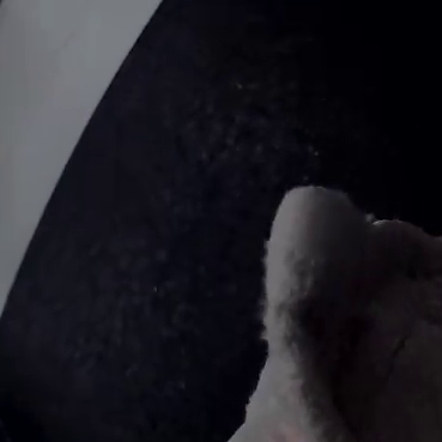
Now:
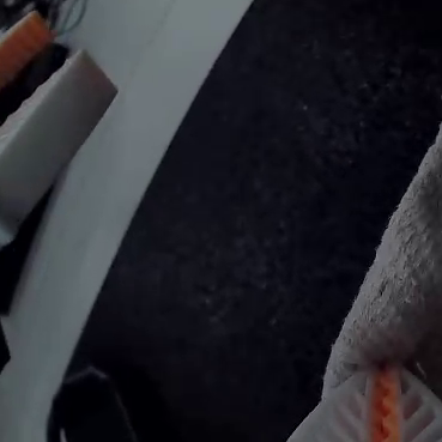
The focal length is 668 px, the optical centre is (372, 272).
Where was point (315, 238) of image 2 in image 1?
[160, 299]
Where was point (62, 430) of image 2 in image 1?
out of view
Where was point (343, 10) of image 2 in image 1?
[188, 81]
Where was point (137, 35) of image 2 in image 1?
[23, 92]
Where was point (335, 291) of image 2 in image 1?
[177, 347]
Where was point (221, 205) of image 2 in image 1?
[86, 266]
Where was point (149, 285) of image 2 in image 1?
[31, 339]
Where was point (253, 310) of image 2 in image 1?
[114, 364]
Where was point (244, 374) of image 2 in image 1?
[110, 421]
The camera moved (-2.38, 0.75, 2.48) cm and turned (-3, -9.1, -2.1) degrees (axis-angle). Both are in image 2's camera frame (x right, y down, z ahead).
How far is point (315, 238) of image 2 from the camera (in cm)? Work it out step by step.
Match in image 1: (160, 299)
Lens distortion: too large to triangulate
Depth ≈ 24.9 cm
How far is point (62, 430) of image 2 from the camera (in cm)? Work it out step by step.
Match in image 1: out of view, so can't triangulate
Depth ≈ 41.5 cm
